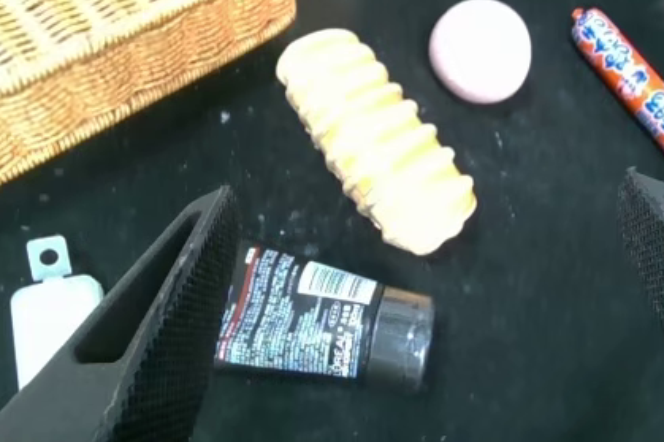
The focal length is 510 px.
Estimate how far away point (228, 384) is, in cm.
25.2
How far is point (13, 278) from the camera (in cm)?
24.4
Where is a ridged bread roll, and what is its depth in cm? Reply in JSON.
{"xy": [408, 189], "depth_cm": 27.6}
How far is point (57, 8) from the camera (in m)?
0.289
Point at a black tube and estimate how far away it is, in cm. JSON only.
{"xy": [317, 320], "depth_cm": 23.8}
